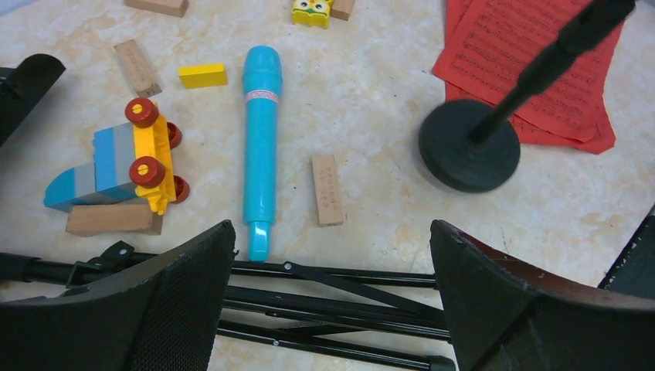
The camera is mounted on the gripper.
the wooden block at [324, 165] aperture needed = 2.5 centimeters
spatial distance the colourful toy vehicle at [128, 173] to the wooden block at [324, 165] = 18.4 centimeters
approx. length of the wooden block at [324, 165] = 7.4 centimeters
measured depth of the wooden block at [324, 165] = 35.4 centimeters
